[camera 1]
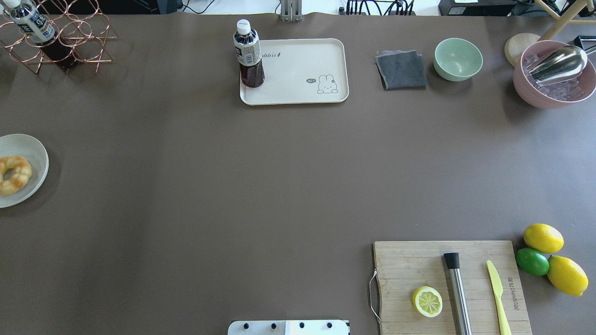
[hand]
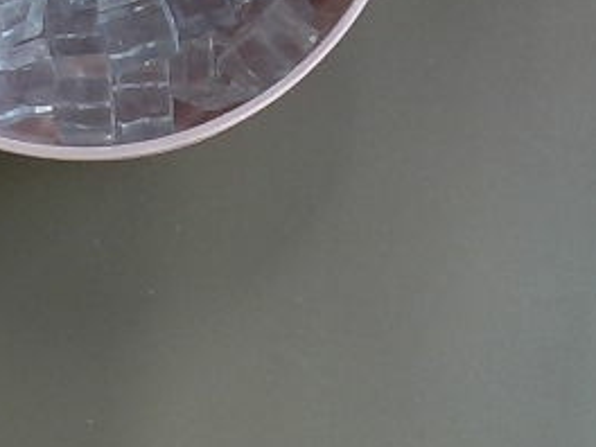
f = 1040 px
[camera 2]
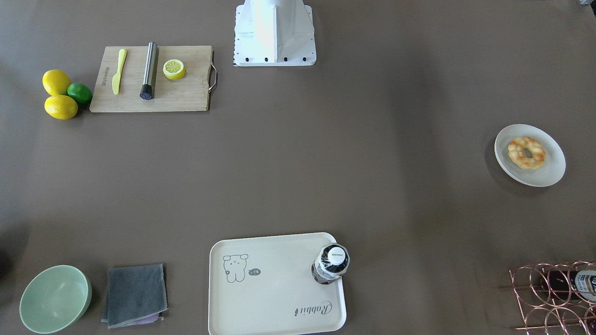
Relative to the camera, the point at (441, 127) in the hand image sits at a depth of 410 mm.
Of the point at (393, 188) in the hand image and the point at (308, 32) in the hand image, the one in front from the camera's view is the point at (308, 32) in the hand image.
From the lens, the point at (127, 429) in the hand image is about 387 mm away.
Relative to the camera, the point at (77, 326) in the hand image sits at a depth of 392 mm.
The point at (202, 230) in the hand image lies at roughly 400 mm from the camera.
